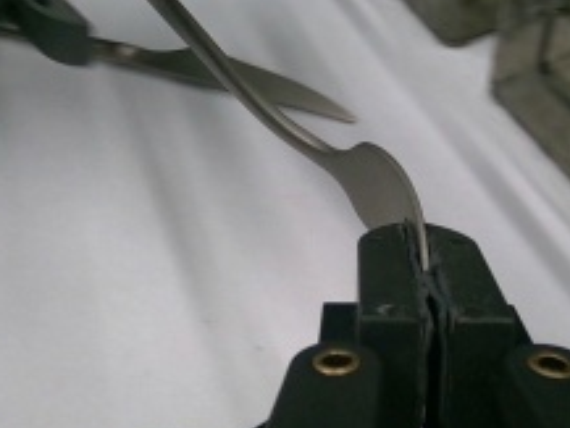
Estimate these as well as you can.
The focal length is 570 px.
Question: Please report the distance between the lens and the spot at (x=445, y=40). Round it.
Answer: 27 cm.

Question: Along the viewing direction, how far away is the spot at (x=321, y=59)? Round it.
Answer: 28 cm.

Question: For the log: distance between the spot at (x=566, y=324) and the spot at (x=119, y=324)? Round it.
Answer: 15 cm.

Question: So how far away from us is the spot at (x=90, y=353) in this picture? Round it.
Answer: 20 cm.

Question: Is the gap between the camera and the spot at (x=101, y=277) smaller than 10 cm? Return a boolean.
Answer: False

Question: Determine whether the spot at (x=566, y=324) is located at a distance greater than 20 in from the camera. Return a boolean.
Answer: False

